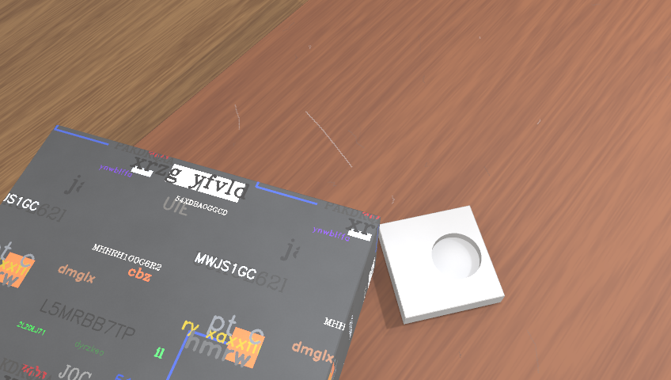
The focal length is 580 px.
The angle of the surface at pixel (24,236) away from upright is 90°.
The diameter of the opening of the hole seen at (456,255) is 3.5 centimetres.
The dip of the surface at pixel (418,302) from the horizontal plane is 0°.
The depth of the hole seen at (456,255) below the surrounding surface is 0.7 centimetres.
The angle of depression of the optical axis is 60°.
